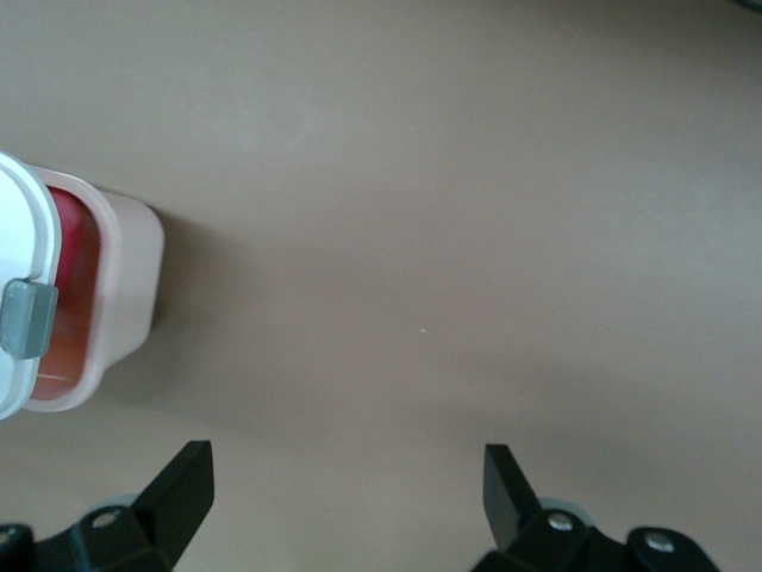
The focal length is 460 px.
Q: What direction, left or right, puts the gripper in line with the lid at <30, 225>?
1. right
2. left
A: 2. left
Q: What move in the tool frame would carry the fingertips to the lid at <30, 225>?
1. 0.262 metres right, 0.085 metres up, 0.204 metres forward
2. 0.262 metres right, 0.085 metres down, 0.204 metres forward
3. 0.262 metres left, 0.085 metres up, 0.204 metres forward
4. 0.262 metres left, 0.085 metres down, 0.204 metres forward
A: 3. 0.262 metres left, 0.085 metres up, 0.204 metres forward
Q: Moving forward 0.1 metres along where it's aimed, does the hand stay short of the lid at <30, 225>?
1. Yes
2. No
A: 1. Yes
